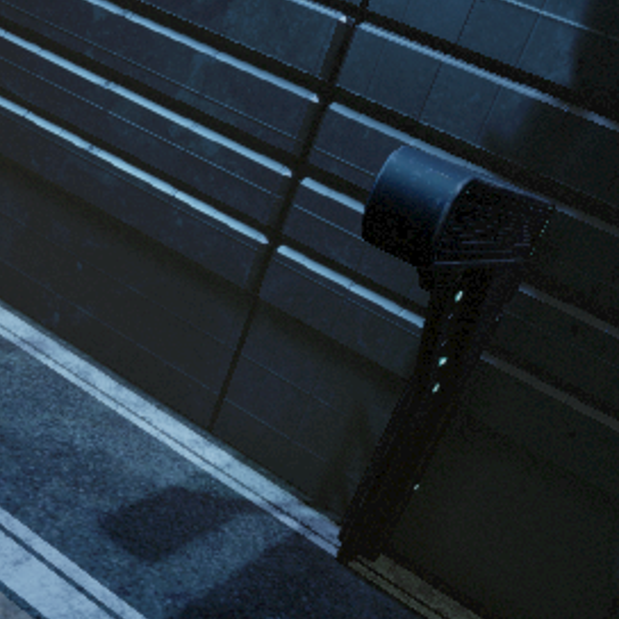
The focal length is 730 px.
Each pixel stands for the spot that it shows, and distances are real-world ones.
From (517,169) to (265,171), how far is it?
3.27 meters

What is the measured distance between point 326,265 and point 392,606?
4454 mm

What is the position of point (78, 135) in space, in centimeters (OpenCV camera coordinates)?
(-343, -250, 1160)

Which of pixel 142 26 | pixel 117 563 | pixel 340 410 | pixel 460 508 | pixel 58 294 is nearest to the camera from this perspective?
pixel 117 563

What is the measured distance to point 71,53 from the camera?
37.2 feet

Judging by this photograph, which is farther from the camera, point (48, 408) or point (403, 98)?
point (48, 408)

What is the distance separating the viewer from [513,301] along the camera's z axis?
845 centimetres

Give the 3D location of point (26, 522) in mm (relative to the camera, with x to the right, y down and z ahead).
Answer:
(-2993, 2291, 7601)

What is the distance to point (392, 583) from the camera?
8903mm

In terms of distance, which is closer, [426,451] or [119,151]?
[426,451]

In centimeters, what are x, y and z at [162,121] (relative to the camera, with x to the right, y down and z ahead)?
(-198, -248, 1059)

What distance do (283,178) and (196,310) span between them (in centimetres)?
239

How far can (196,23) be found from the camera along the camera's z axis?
402 inches

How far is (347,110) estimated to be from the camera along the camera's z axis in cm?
936

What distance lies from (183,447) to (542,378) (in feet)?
16.5

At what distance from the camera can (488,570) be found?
8966 millimetres

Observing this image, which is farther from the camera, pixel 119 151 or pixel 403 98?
pixel 119 151

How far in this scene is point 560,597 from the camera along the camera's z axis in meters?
8.54

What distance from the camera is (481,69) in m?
8.58

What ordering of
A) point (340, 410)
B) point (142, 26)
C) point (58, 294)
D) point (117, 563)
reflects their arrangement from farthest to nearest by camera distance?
point (58, 294) → point (142, 26) → point (340, 410) → point (117, 563)

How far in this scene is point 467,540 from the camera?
29.8ft

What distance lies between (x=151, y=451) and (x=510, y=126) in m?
6.09

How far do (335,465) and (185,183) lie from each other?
4414 millimetres
